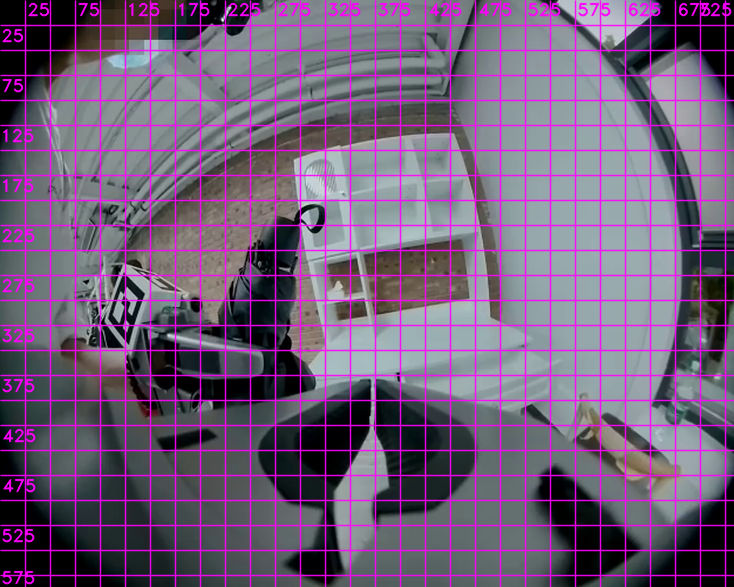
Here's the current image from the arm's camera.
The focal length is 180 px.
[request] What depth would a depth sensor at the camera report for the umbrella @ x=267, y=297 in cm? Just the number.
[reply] 15.5
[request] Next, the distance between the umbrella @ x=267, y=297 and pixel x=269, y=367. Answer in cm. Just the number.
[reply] 6.8
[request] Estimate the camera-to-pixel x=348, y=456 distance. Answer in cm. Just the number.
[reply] 8.0
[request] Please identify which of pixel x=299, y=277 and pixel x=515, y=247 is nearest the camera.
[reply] pixel x=515, y=247
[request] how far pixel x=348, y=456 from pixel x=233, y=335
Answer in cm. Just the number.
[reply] 14.1
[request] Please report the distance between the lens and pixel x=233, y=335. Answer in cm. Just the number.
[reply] 14.3
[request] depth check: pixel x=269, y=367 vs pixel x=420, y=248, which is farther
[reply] pixel x=420, y=248
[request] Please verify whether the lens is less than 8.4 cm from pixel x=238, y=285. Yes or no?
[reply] no
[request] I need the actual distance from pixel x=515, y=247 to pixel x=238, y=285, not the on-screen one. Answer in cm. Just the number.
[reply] 140.4
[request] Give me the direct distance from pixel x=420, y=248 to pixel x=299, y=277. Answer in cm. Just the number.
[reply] 92.8
